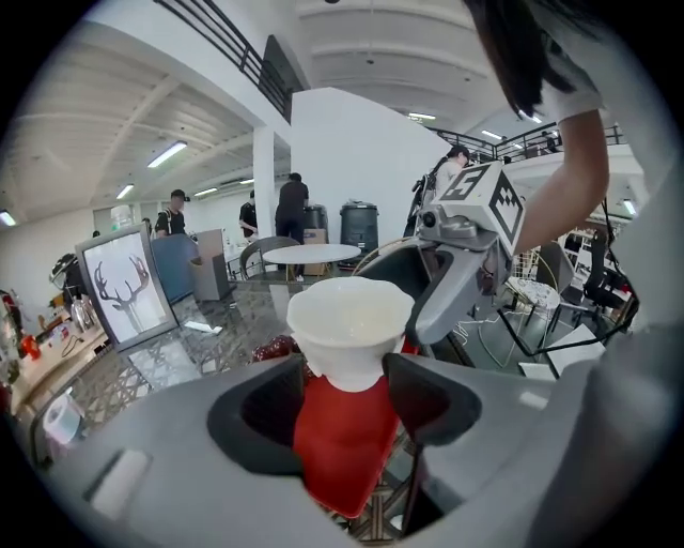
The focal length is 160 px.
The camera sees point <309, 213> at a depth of 230.7 centimeters.
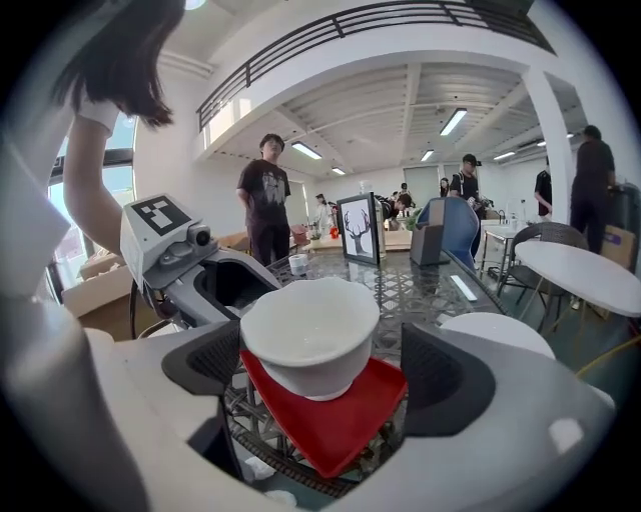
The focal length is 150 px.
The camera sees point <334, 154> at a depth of 387.7 centimeters.
